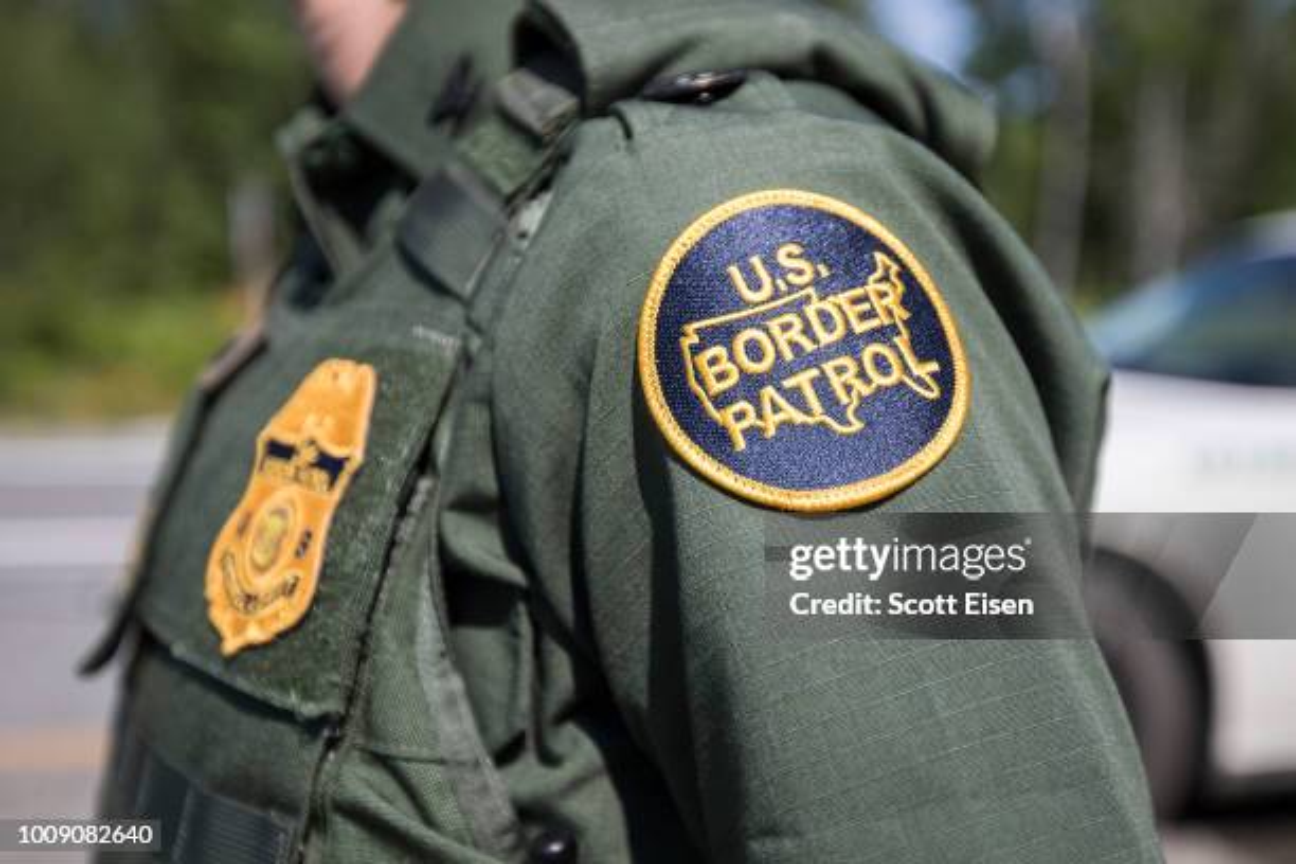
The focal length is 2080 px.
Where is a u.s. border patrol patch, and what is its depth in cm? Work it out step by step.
Pixel: (801, 354)
Edges: (670, 253), (937, 460)
Size in pixels = √((937 - 670)² + (460 - 253)²) = 338 px
Actual size ≈ 8.4 cm
Depth = focal length · actual size / size in pixels = 2080 · 8.4 / 338 = 51.7 cm
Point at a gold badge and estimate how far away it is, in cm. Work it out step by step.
Pixel: (289, 507)
Edges: (227, 655), (350, 361)
Size in pixels = √((350 - 227)² + (655 - 361)²) = 319 px
Actual size ≈ 9.0 cm
Depth = focal length · actual size / size in pixels = 2080 · 9.0 / 319 = 58.7 cm
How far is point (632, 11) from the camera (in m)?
0.587
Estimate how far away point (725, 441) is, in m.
0.510
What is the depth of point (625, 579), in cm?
52.5
